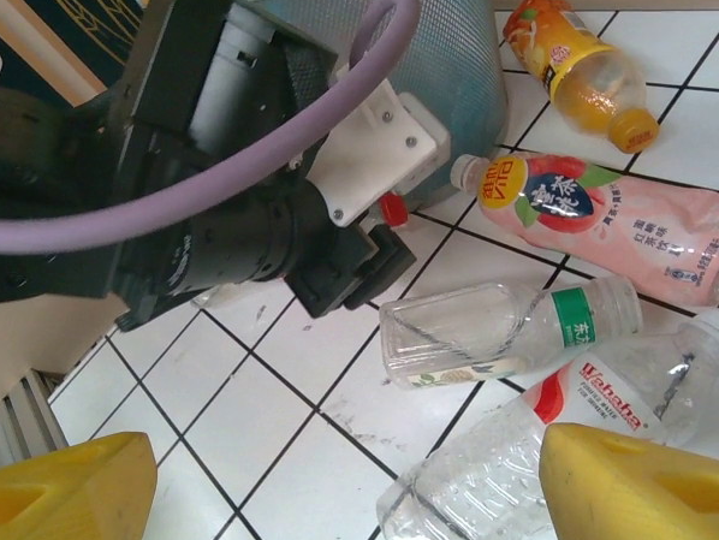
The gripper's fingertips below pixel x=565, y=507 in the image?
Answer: no
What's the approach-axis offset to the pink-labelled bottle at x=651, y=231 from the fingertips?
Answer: 0.200 m
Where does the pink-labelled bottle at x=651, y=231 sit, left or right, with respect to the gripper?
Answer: right
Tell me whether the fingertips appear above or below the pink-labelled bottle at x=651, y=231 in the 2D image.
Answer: below
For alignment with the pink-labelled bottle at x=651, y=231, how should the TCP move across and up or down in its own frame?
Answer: right: 0.189 m, down: 0.029 m
